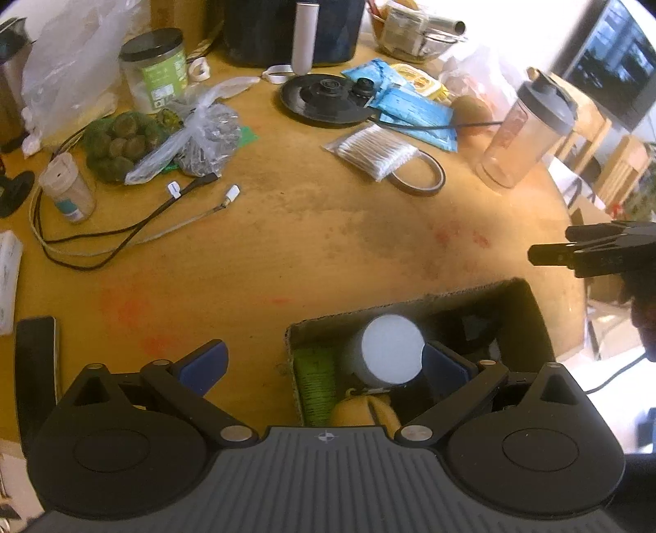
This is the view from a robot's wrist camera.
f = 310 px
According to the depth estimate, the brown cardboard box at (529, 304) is nine inches from the camera.
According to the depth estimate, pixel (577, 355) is twelve inches from the camera.
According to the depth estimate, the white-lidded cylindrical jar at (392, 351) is eight inches from the camera.
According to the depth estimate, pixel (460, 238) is thirteen inches from the camera.
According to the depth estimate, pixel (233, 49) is sixteen inches from the camera.
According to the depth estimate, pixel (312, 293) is eleven inches from the camera.
